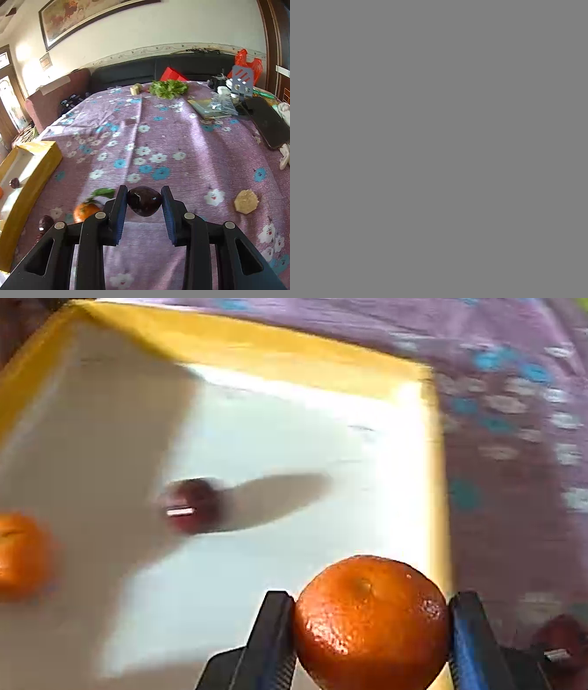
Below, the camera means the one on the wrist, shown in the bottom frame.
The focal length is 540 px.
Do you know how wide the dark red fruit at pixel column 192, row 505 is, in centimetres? 2.8 cm
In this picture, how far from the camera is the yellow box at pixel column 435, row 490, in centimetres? 24.9 cm
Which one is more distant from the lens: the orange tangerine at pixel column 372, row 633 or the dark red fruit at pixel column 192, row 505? the dark red fruit
